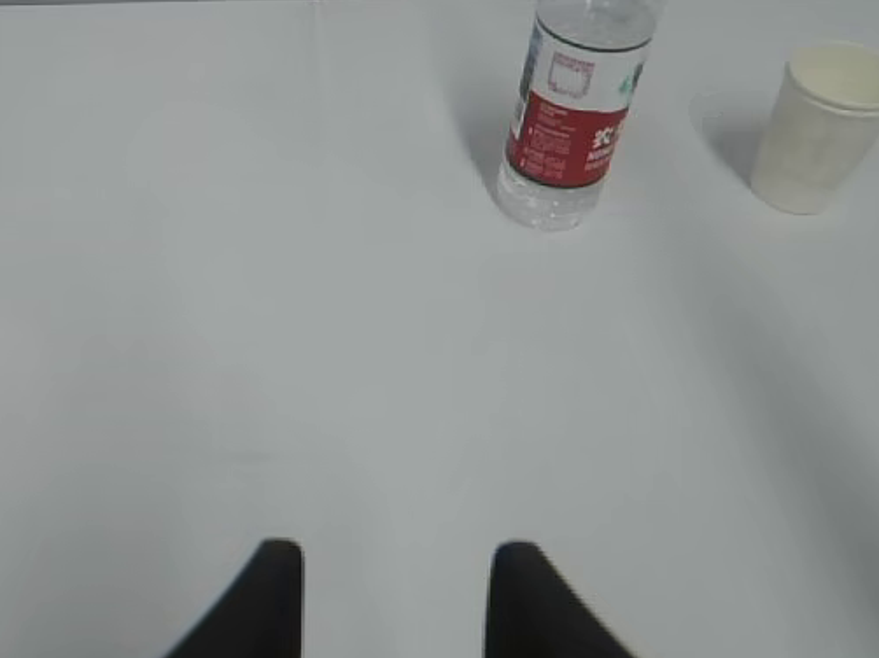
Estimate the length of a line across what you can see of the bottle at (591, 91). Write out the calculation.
True span ≈ 5.9 cm
Opposite edges: (522, 71), (631, 103)
Span in pixels = √((631 - 522)² + (103 - 71)²) = 114 px
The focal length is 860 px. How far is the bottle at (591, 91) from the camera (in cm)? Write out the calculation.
Depth = focal length · true span / span in pixels = 860 · 5.9 / 114 = 44.5 cm
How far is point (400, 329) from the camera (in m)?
0.445
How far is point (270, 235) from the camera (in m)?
0.485
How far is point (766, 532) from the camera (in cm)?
37.9
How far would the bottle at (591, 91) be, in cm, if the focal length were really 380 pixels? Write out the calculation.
Depth = focal length · true span / span in pixels = 380 · 5.9 / 114 = 19.7 cm
